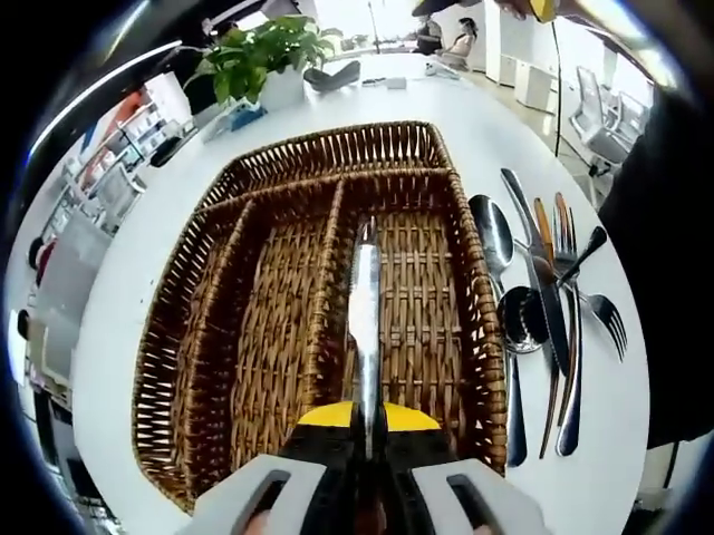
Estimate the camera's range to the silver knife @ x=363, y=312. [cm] 14.1
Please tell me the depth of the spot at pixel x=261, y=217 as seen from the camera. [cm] 19.3
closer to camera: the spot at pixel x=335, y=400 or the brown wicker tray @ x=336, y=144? spot at pixel x=335, y=400
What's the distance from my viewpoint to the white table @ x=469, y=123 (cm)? 28.7
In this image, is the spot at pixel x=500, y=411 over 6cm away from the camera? Yes
